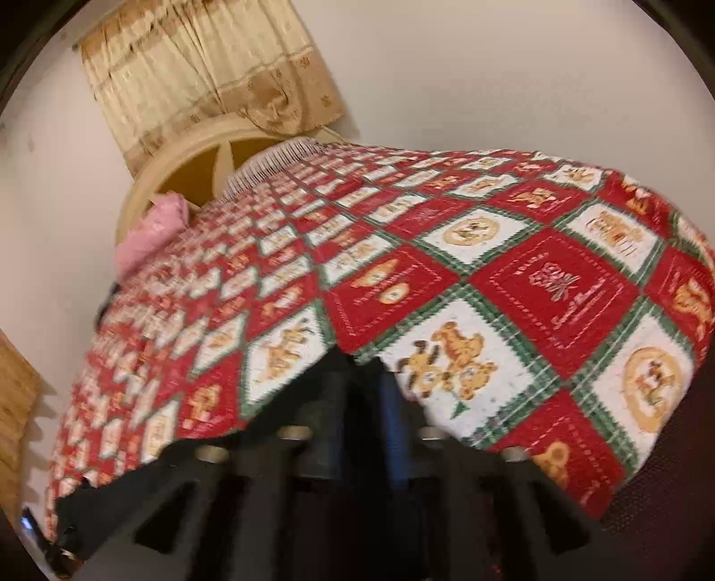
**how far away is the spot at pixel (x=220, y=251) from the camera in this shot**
about 66.6 centimeters

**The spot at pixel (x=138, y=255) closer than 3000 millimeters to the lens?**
yes

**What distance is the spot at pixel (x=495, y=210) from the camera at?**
about 25.9 centimeters

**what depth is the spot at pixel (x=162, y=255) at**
about 111.1 centimeters

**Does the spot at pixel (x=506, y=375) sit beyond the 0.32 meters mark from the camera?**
no

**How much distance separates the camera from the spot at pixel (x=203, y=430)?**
about 20.3 centimeters

